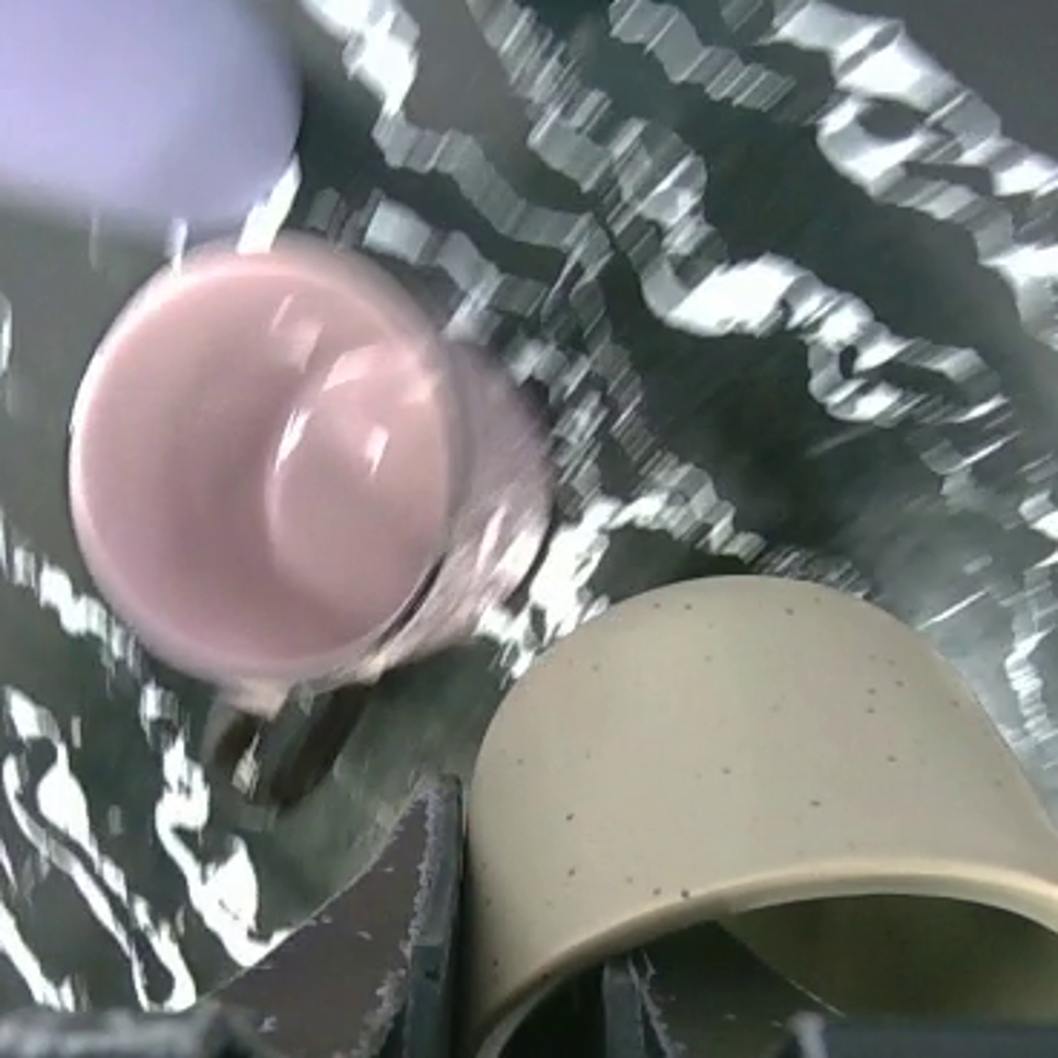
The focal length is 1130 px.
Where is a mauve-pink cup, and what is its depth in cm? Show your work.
Location: (314, 481)
Edges: (151, 651), (428, 320)
Apparent span = sqrt((428 - 151)^2 + (651 - 320)^2) = 432 px
True span ≈ 9.0 cm
Depth = focal length * true span / apparent span = 1130 * 9.0 / 432 = 23.5 cm
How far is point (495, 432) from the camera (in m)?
0.268
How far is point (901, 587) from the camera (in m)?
0.280
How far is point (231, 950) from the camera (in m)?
0.336
